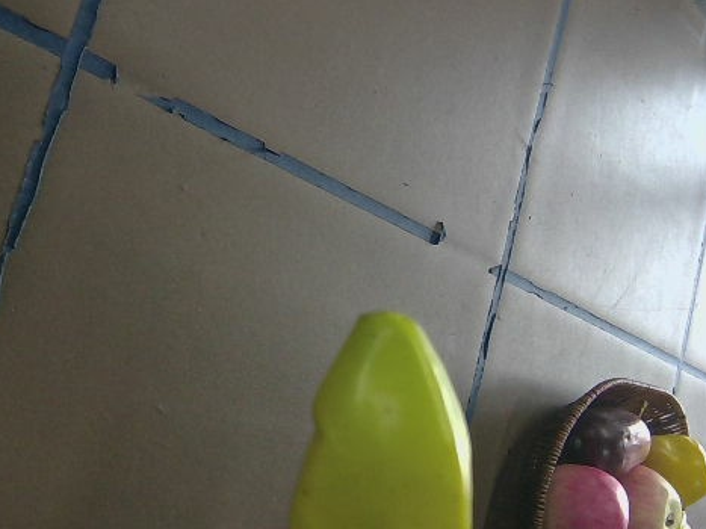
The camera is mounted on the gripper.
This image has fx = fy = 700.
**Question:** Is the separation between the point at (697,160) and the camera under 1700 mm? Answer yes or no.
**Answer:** yes

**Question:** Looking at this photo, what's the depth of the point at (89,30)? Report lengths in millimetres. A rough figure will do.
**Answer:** 347

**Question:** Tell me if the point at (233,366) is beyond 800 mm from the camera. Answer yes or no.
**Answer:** no

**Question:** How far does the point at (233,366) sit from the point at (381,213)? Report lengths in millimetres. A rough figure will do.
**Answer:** 158

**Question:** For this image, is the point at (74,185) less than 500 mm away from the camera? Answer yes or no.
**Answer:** yes

